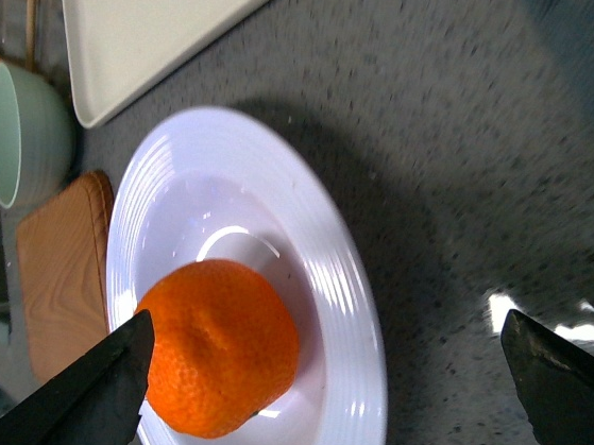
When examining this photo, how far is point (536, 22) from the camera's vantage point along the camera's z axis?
0.126m

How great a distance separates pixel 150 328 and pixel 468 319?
10.7 cm

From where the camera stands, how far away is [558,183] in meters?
0.127

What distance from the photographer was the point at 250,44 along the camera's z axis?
0.216 meters

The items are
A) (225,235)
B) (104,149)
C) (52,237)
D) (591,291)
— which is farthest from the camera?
(52,237)

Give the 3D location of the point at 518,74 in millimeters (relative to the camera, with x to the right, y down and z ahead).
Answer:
(68, -46, 132)

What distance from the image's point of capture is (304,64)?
19.1 centimetres

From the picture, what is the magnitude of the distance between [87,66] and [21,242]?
0.279m

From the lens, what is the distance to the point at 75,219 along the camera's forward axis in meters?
0.367

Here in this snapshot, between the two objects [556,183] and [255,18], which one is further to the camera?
[255,18]

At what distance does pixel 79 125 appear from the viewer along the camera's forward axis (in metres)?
0.435

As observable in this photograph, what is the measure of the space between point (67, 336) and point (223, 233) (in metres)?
0.288

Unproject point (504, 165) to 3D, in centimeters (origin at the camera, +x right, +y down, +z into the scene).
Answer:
(6.6, -1.8, 13.7)

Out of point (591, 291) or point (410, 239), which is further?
point (410, 239)

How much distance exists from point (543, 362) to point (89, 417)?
89 millimetres

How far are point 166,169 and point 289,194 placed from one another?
89 millimetres

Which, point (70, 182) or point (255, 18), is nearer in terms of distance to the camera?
point (255, 18)

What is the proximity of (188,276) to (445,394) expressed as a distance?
0.373ft

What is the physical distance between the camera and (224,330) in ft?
0.544

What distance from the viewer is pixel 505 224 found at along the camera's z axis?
0.138 metres

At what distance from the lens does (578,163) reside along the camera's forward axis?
12.2 centimetres

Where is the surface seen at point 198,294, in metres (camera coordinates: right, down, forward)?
(-0.041, 0.030, 0.174)

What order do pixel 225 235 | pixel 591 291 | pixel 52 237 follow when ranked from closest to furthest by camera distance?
pixel 591 291
pixel 225 235
pixel 52 237
